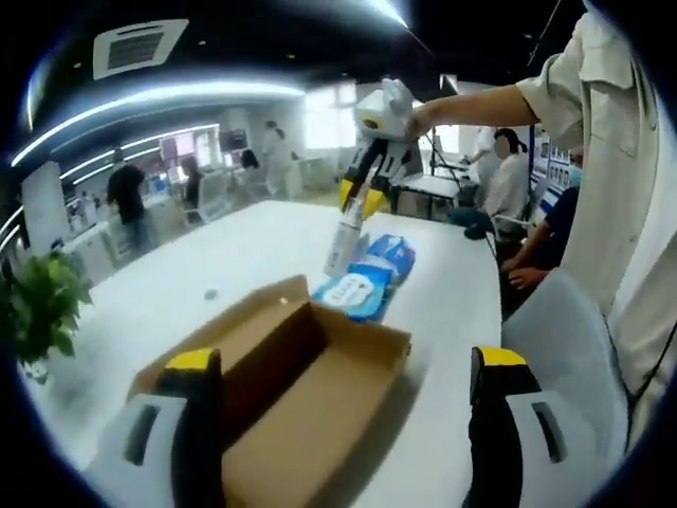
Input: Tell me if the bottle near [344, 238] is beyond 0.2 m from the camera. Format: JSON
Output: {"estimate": true}
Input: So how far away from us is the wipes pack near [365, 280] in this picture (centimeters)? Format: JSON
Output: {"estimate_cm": 44.1}
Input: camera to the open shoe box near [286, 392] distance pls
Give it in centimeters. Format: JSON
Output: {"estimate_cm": 26.0}
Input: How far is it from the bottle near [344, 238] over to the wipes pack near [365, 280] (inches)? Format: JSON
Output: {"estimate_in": 5.9}
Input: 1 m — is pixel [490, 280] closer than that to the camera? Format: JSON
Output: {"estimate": true}
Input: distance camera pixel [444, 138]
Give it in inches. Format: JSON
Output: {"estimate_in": 143.0}
